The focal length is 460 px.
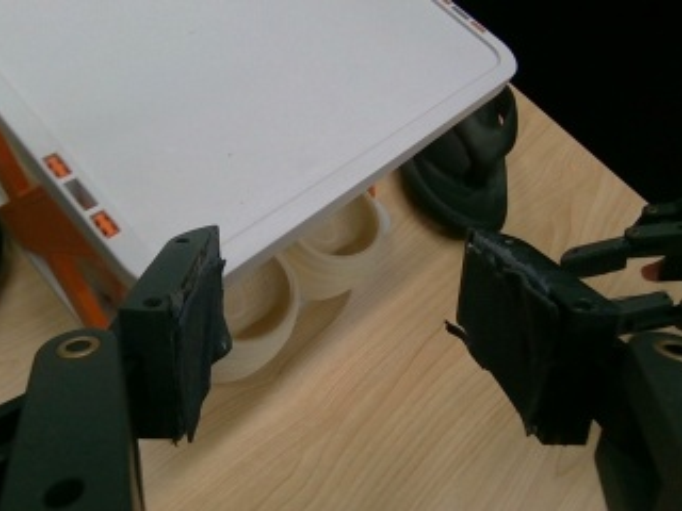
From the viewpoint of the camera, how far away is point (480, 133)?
0.415m

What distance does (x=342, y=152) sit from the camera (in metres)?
0.188

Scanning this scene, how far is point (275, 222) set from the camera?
0.161 meters

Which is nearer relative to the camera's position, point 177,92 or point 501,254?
point 501,254

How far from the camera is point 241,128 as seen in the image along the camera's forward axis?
17.8cm

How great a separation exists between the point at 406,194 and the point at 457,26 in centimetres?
18.2

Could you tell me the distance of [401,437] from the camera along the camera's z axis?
31.4 centimetres

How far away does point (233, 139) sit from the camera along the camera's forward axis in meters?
0.174

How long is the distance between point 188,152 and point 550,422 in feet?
0.455

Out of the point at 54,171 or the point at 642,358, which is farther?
the point at 54,171

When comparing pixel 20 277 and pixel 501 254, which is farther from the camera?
pixel 20 277

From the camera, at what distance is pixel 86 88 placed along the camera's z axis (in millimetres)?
161

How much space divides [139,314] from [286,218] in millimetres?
96

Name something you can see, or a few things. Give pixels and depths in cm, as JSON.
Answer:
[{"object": "clogs", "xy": [314, 265], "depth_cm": 28.9}]

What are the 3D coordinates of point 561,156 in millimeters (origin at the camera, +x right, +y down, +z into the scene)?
(246, -112, 545)

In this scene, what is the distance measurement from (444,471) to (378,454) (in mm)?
48

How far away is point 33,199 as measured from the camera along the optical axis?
6.97 inches

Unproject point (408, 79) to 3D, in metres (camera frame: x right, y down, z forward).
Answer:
(0.031, -0.084, 0.224)
